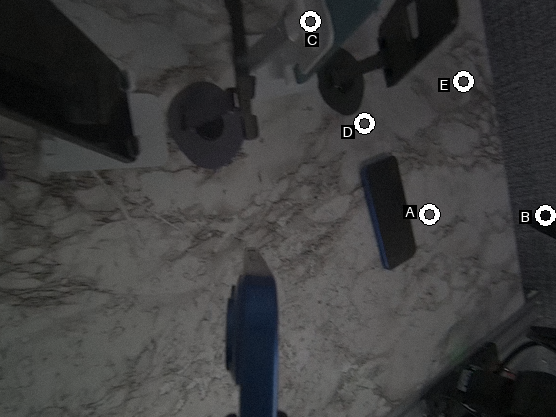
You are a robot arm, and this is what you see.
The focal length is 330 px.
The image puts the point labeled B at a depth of 288 mm.
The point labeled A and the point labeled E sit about 241 mm from each other.
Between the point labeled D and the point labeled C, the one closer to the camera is the point labeled C.
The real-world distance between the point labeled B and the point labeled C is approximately 248 mm.
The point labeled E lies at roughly 629 mm from the camera.
